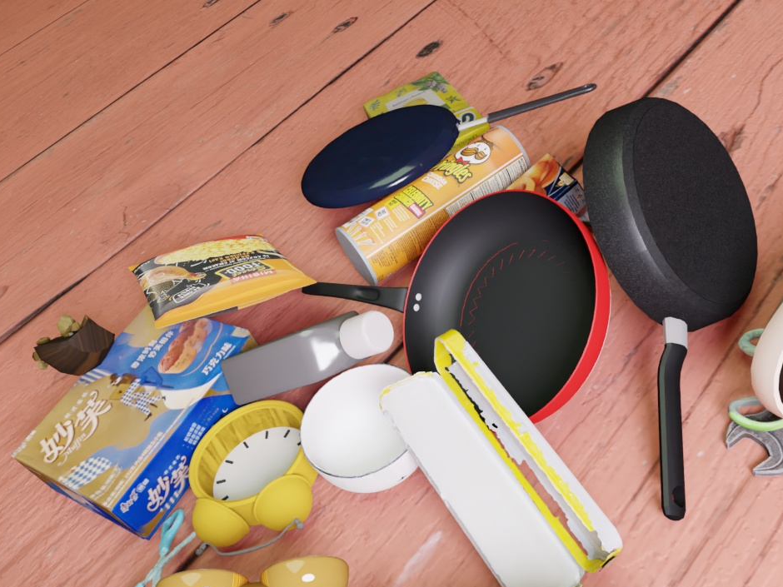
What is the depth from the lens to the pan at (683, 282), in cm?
61.9
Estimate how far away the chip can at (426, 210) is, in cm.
84.1
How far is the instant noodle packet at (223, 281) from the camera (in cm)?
83.9
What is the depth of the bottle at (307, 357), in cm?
69.0
